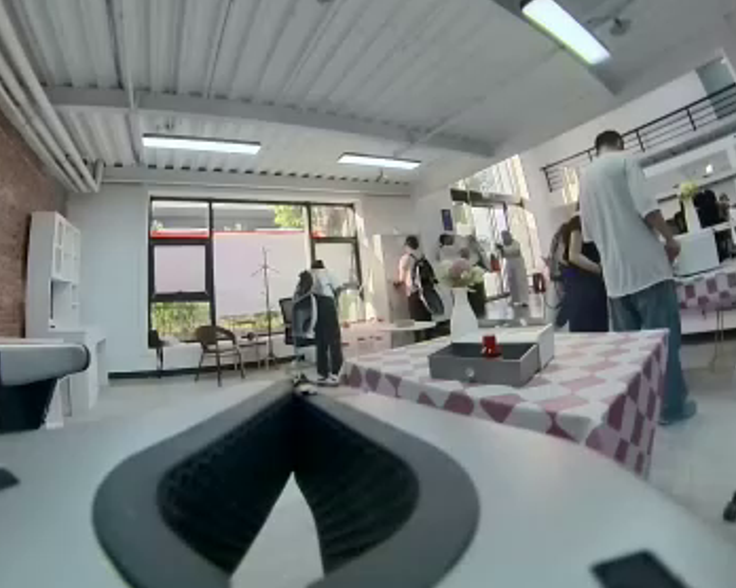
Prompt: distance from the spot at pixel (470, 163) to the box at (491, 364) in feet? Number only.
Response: 16.3

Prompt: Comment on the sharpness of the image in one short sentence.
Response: The image is somewhat soft and blurry, with little fine detail.

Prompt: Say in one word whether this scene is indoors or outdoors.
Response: Indoors

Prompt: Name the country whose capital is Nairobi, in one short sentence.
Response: Nairobi is the capital of Kenya.

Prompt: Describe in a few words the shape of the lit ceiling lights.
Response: Long, thin rectangles

